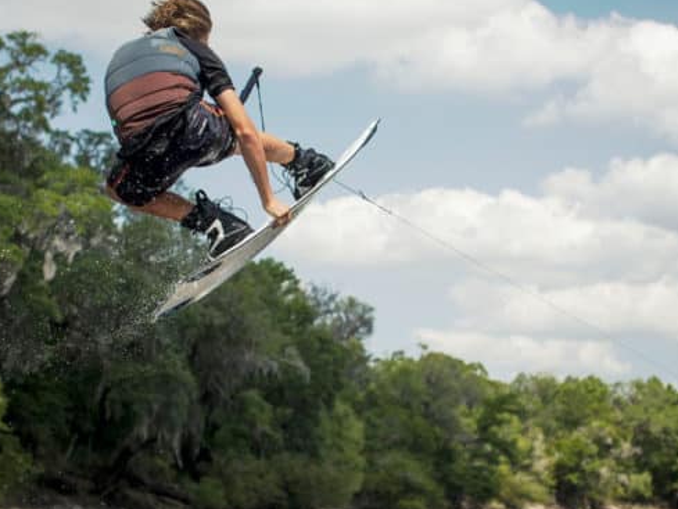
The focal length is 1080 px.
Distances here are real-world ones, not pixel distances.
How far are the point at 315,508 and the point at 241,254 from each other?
4597 cm

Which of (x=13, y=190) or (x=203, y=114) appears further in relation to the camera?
(x=13, y=190)

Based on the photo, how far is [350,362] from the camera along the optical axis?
61255mm

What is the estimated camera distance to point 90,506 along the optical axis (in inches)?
1629

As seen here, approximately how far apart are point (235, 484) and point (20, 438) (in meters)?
11.5

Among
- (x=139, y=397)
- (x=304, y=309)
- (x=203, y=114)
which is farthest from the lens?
(x=304, y=309)

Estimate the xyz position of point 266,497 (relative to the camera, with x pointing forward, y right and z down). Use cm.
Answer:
(4949, -334, 1123)

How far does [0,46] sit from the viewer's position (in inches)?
1388

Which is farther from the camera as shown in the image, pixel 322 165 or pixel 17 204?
pixel 17 204

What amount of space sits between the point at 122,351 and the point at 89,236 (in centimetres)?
746

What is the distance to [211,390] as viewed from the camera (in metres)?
44.3

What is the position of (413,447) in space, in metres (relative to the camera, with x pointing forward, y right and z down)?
(74.62, 5.20, 13.42)

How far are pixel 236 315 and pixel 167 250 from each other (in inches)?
267

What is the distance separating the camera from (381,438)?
7250cm

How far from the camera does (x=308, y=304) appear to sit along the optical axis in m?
59.1

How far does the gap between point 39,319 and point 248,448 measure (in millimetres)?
19071

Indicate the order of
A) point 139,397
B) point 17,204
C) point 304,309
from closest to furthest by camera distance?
point 17,204
point 139,397
point 304,309

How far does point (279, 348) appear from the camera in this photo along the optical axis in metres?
45.9

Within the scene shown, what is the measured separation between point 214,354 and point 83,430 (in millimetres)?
6731

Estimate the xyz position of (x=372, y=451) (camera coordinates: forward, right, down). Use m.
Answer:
(69.55, 2.15, 12.78)

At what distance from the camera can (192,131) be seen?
22.4 ft

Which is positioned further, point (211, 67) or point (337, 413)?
point (337, 413)

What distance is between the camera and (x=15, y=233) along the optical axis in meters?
33.3
